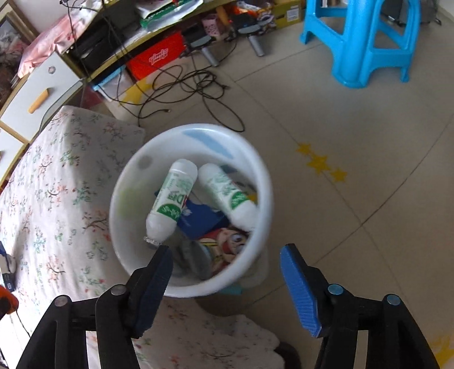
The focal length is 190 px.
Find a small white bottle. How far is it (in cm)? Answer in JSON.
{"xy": [234, 203], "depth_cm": 21.6}
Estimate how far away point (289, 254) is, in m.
0.094
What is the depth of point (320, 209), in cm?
36.6
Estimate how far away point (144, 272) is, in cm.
7.9
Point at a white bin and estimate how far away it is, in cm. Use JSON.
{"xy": [202, 144], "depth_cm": 21.0}
